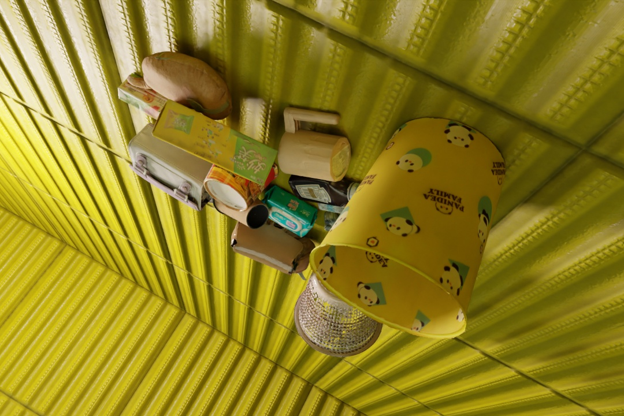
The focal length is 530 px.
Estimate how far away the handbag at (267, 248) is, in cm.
128.9
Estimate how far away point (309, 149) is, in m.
0.880
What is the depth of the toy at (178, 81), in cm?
96.0
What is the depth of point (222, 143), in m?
0.927
